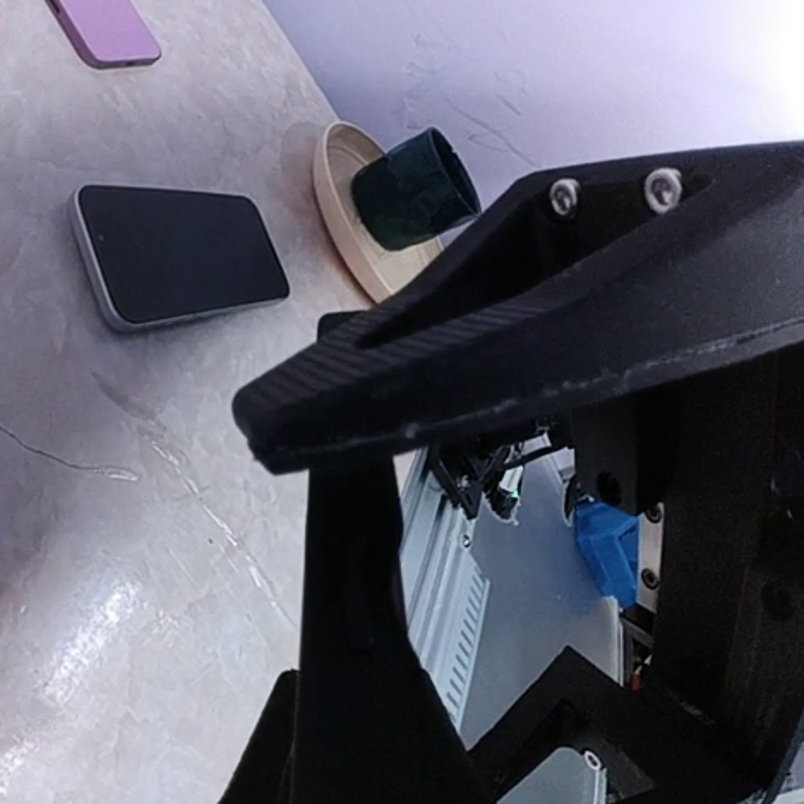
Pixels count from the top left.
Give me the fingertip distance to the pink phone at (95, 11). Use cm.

36.8 centimetres

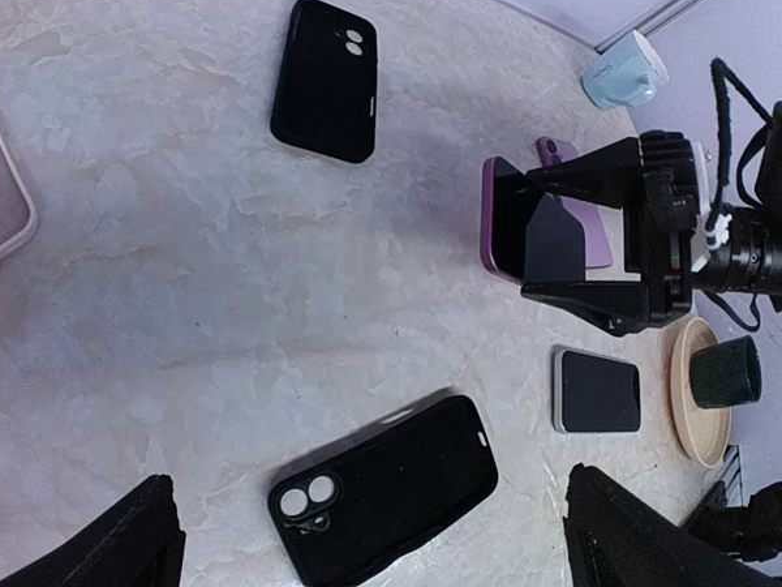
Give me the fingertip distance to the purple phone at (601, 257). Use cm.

42.8 centimetres

